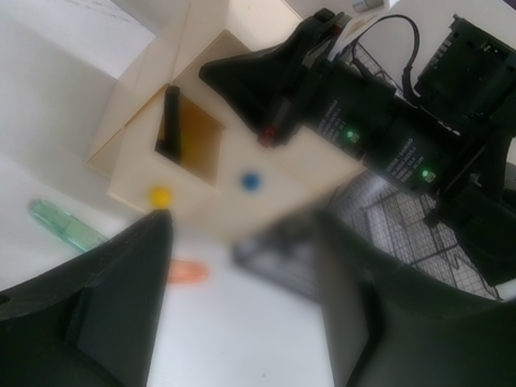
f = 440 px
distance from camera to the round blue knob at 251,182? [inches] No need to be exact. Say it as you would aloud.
twenty inches
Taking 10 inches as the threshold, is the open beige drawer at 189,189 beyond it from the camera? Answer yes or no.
yes
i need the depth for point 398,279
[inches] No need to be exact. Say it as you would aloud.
three inches
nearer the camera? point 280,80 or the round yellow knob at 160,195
point 280,80
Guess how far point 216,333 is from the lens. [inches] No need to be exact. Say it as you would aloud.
twenty-one inches
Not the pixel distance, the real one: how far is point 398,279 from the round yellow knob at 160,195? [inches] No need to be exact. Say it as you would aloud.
thirteen inches
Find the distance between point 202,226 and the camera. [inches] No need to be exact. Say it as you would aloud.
twenty-three inches
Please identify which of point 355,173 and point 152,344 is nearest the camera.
point 152,344
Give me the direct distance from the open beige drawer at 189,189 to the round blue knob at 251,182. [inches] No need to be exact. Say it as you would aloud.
five inches
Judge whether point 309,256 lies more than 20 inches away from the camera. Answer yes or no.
yes
